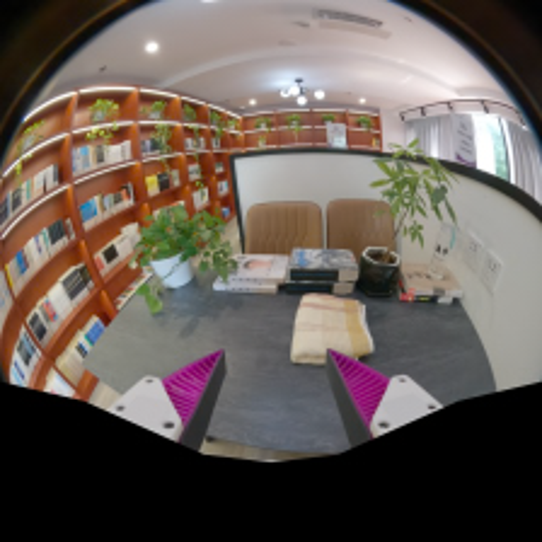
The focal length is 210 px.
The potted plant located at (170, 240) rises 11 inches from the work surface.
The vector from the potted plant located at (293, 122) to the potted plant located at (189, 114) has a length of 100 inches.
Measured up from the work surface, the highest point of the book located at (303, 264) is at 3 inches.
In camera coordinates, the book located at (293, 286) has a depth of 25 inches.
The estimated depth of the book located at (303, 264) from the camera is 24 inches.
